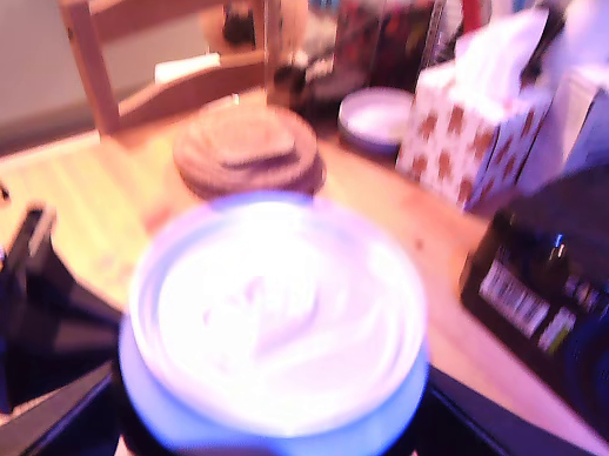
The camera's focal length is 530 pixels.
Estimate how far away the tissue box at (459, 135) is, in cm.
60.4
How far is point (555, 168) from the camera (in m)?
0.598
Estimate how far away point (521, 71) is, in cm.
57.3
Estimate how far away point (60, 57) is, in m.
1.876
